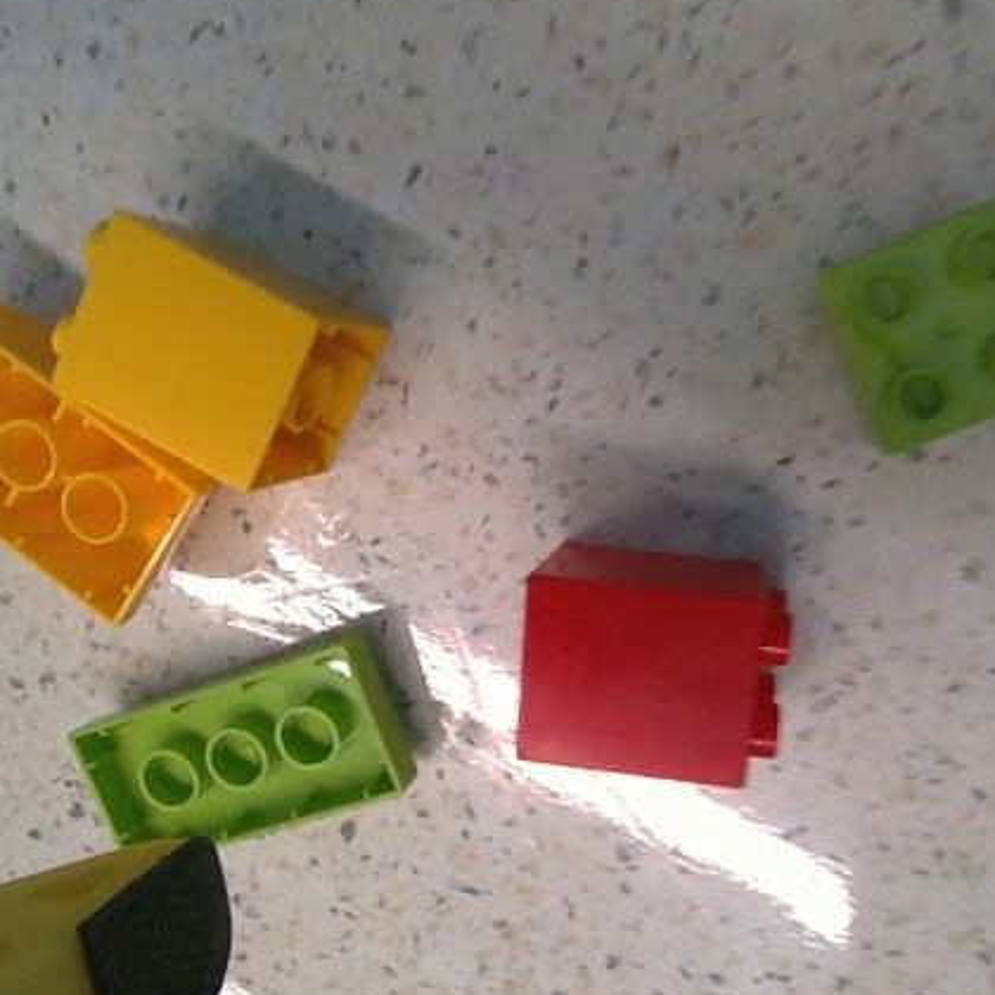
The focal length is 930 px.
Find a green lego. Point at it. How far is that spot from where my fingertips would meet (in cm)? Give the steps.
Where the fingertips would meet: at (623, 887), depth ≈ 9.3 cm
Green lego: at (946, 313), depth ≈ 14.3 cm
Forward = object depth - fingertip depth = 14.3 - 9.3 = 5.0 cm
Right of the fingertips ≈ 5.1 cm
Down from the fingertips ≈ -7.0 cm
Total distance = √(forward² + right² + down²) = √(5.0² + 5.1² + (-7.0)²) = 10.0 cm
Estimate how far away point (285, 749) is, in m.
0.179
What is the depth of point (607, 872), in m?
0.189
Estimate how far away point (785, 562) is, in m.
0.173
